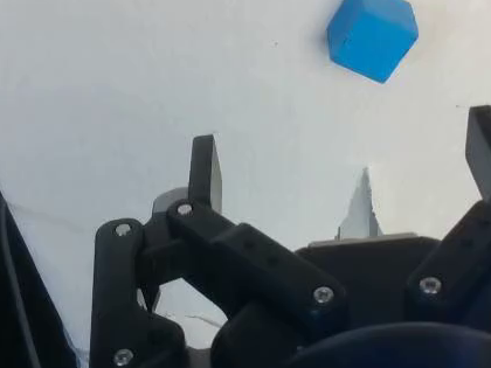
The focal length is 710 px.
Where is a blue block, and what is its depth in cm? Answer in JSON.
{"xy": [372, 30], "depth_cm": 52.5}
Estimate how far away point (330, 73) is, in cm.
61.2
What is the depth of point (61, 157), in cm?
69.0
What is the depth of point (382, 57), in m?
0.542
